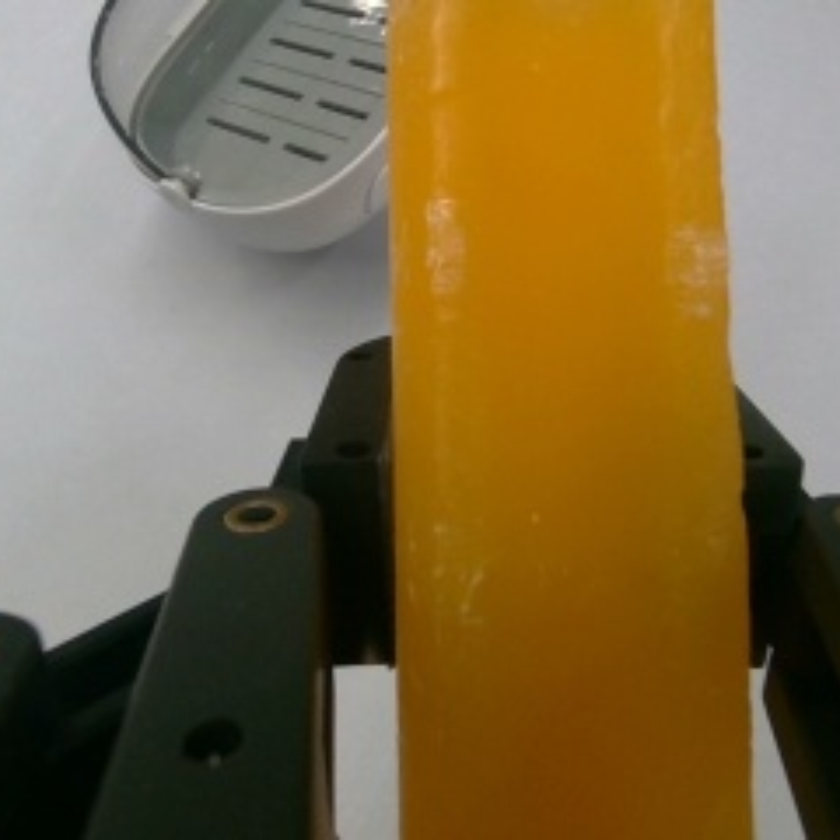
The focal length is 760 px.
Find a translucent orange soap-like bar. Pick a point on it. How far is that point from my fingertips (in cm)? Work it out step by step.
Where the fingertips would meet: at (502, 387), depth: about 10.8 cm
Translucent orange soap-like bar: at (565, 421), depth: about 7.4 cm
Ahead = object depth - fingertip depth = 7.4 - 10.8 = -3.4 cm
Right of the fingertips: about 0.5 cm
Down from the fingertips: about 0.5 cm
Total distance = sqrt(ahead^2 + right^2 + down^2) = sqrt((-3.4)^2 + 0.5^2 + 0.5^2) = 3.5 cm
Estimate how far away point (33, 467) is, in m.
0.225
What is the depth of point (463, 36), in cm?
7.7
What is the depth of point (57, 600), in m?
0.214
